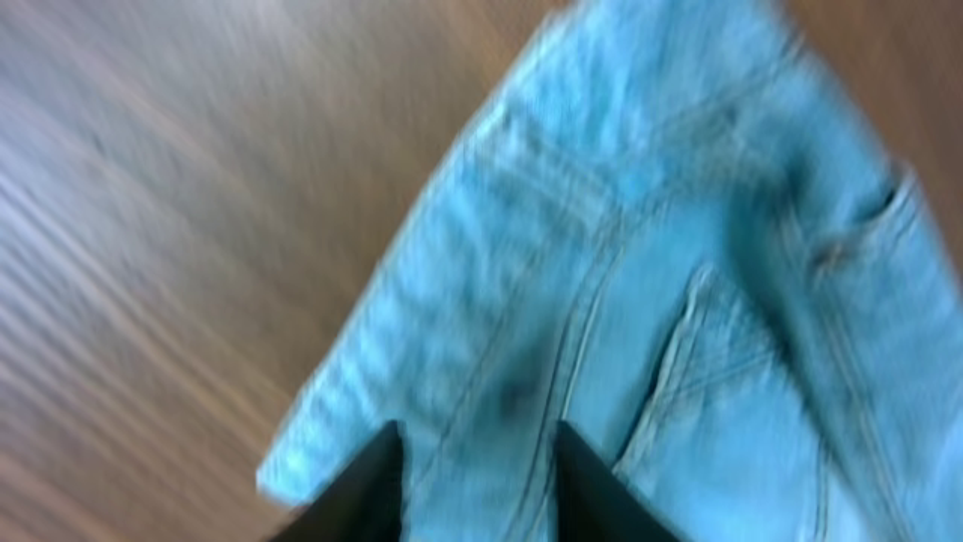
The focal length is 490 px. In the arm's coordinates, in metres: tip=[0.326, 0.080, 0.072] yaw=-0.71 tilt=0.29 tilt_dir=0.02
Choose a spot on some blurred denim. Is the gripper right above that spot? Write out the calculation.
Blurred denim: pixel (677, 255)
Spot straight below the gripper: (428, 306)
Gap right in the image ≈ 0.096 m
Gap up in the image ≈ 0.016 m
Image right, in the arm's axes = (cos(yaw), sin(yaw)) = (cos(-0.71), sin(-0.71)) = (0.758, -0.652)
Image up, in the arm's axes = (-sin(yaw), cos(yaw)) = (0.652, 0.758)
Move = gap right × image right + gap up × image up = 0.096 × (0.758, -0.652) + 0.016 × (0.652, 0.758) = (0.083, -0.050) m
New position = tip + move = (0.326, 0.080) + (0.083, -0.050) = (0.409, 0.030) m
Length of the move = √(0.083² + (-0.050)²) = 0.097 m
Lined up (within 0.02 m)? 0.097 ≥ 0.02, so no
